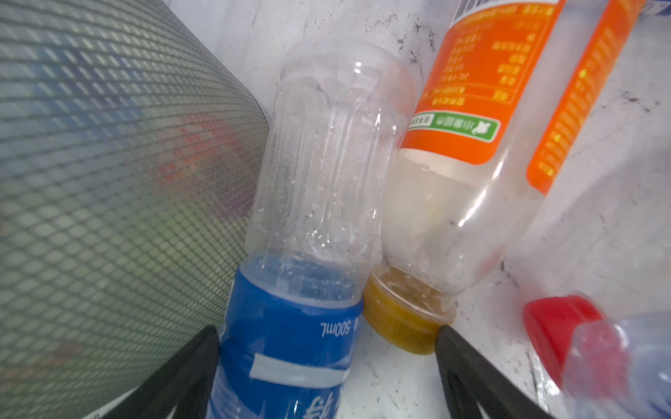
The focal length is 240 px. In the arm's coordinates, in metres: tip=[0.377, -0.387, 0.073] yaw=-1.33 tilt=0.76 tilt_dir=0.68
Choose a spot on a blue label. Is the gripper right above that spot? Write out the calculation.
Blue label: at (285, 383)
Where the gripper would land: (359, 314)
Error right in the picture ~ -0.012 m
Error up in the picture ~ -0.010 m
Picture right, in the arm's axes = (cos(yaw), sin(yaw)) = (cos(-1.33), sin(-1.33)) = (0.238, -0.971)
Picture up, in the arm's axes = (-sin(yaw), cos(yaw)) = (0.971, 0.238)
Move = error right * picture right + error up * picture up = -0.012 * (0.238, -0.971) + (-0.010) * (0.971, 0.238) = (-0.013, 0.009) m
Goal = tip + move = (0.377, -0.387) + (-0.013, 0.009) = (0.364, -0.378) m
Distance to move = sqrt((-0.013)**2 + 0.009**2) = 0.016 m
Lined up (within 0.02 m)? 0.016 < 0.02, so yes
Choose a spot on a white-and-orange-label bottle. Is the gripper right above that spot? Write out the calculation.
White-and-orange-label bottle: at (525, 60)
Where the gripper would land: (359, 314)
Error right in the picture ~ 0.073 m
Error up in the picture ~ 0.089 m
Picture right, in the arm's axes = (cos(yaw), sin(yaw)) = (cos(-1.33), sin(-1.33)) = (0.238, -0.971)
Picture up, in the arm's axes = (-sin(yaw), cos(yaw)) = (0.971, 0.238)
Move = error right * picture right + error up * picture up = 0.073 * (0.238, -0.971) + 0.089 * (0.971, 0.238) = (0.104, -0.050) m
Goal = tip + move = (0.377, -0.387) + (0.104, -0.050) = (0.481, -0.437) m
Distance to move = sqrt(0.104**2 + (-0.050)**2) = 0.115 m
Lined up (within 0.02 m)? 0.115 >= 0.02, so no
